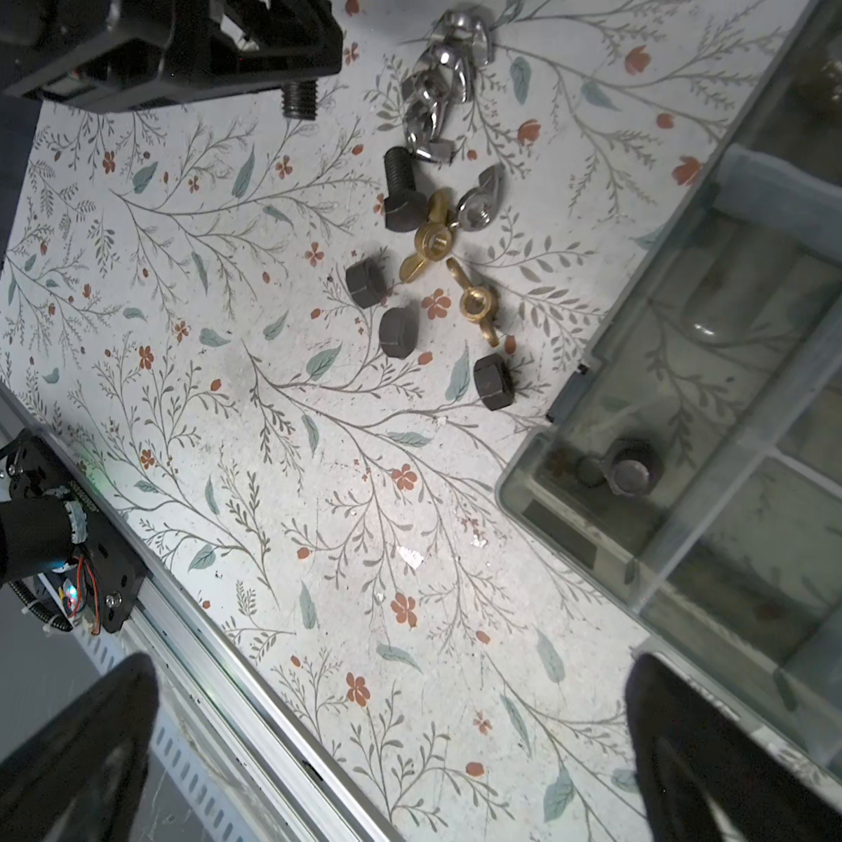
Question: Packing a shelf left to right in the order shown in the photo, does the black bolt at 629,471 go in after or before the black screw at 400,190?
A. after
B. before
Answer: A

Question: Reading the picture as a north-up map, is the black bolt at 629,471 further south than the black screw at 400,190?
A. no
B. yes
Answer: B

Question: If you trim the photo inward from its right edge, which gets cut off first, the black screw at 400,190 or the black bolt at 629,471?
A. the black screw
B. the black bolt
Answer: B

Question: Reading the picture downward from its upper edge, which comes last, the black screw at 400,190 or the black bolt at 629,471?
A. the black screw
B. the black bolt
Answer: B

